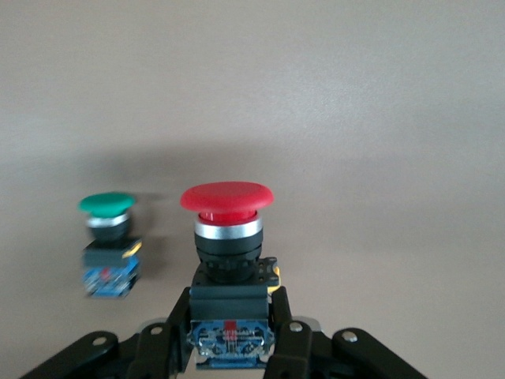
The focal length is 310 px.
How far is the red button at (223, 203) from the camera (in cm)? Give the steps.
Physical span ≈ 3.9 cm
Edge pixels: (181, 203), (269, 203)
Span in the image = 269 − 181 = 88 px
Distance from the camera = focal length × physical span ÷ span in the image = 310 × 3.9 ÷ 88 = 13.7 cm
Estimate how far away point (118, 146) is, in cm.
25.0
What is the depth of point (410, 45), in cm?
23.6
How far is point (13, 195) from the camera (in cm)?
25.7
